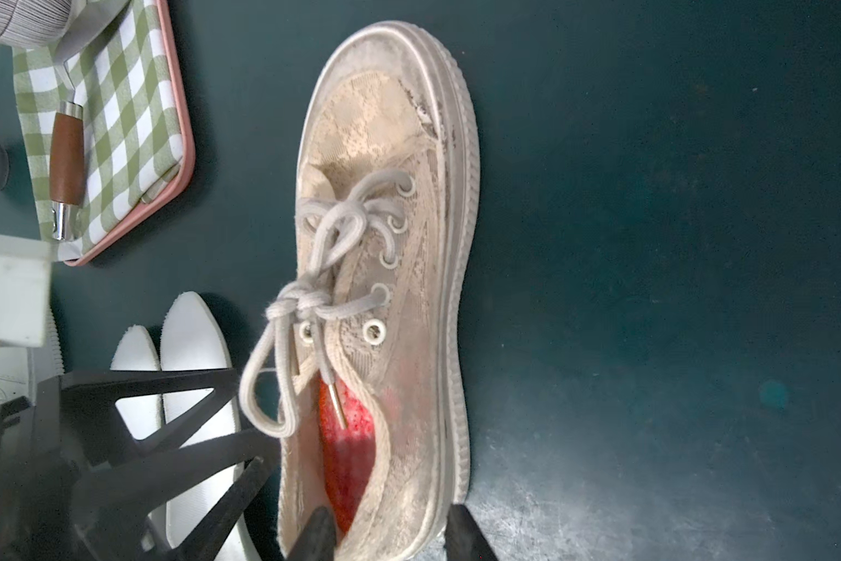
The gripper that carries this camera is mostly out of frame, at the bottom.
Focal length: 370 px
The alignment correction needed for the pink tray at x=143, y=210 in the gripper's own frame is 209 millimeters to the left and 24 millimeters up.
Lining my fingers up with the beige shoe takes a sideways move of 4 millimeters to the left.
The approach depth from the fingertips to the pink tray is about 267 millimeters.
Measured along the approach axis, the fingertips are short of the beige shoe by 68 millimeters.
